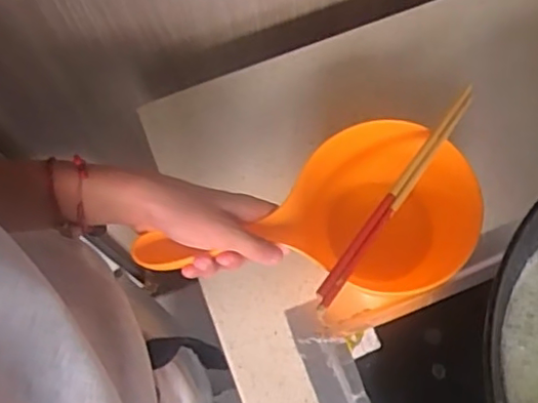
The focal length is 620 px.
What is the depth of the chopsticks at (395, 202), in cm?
53.1
